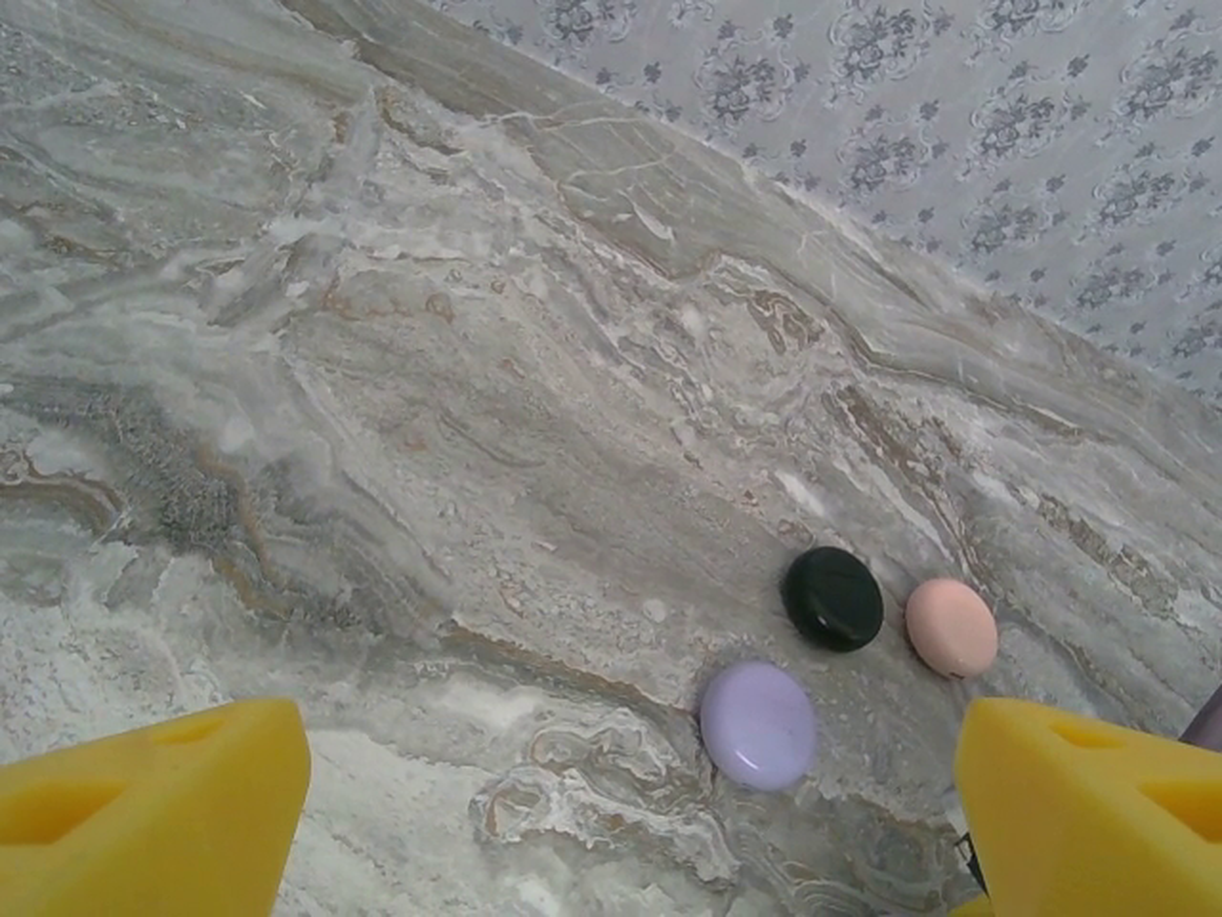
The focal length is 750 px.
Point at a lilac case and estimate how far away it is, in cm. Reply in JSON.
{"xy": [755, 725], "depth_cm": 28.7}
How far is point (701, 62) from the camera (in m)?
0.481
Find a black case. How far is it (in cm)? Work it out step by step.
Position in the image: (833, 598)
Opposite edges: (793, 560), (873, 639)
Span in the image = √((873 − 793)² + (639 − 560)²) = 112 px
True span ≈ 4.9 cm
Depth = focal length × true span / span in the image = 750 × 4.9 / 112 = 32.8 cm
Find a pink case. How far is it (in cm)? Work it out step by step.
Position in the image: (949, 625)
Opposite edges: (951, 579), (951, 677)
Span in the image = 677 − 579 = 98 px
True span ≈ 4.7 cm
Depth = focal length × true span / span in the image = 750 × 4.7 / 98 = 36.0 cm
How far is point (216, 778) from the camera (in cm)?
7.5
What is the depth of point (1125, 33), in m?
0.438
